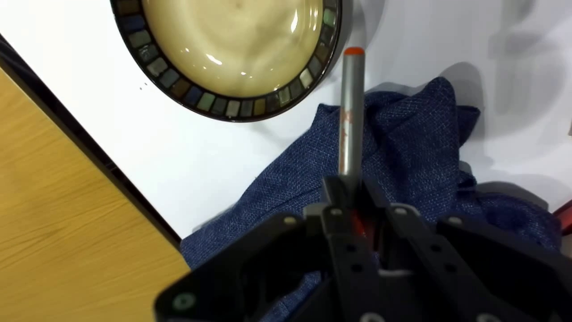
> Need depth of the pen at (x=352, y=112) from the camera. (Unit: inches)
6 in.
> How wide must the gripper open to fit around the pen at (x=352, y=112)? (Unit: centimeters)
1 cm.
